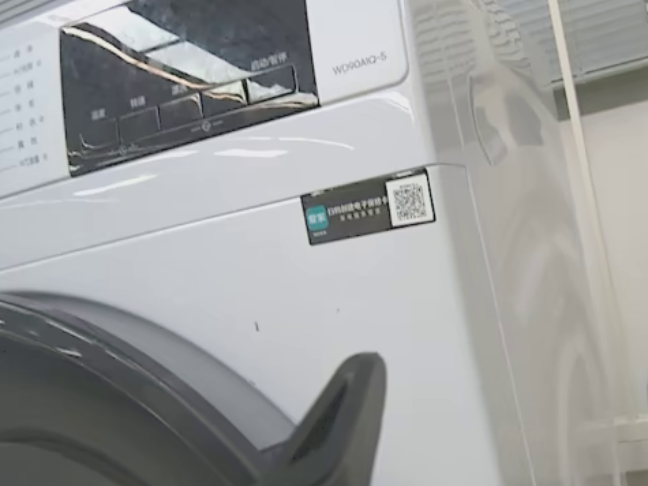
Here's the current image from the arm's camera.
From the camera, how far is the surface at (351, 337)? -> 32.0 cm
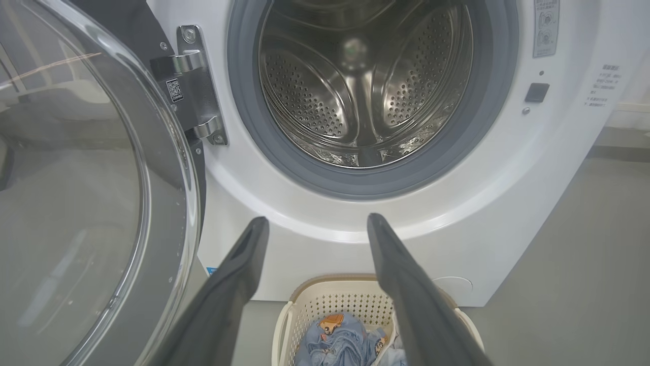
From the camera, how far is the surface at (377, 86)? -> 54.2 cm
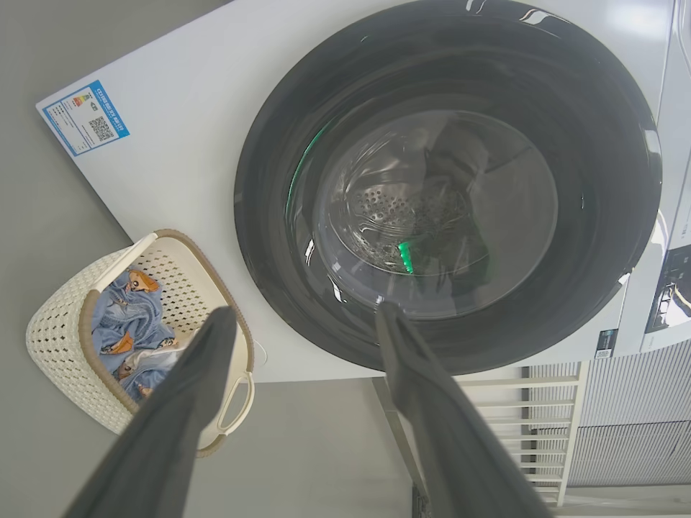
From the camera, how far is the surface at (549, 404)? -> 161.3 cm
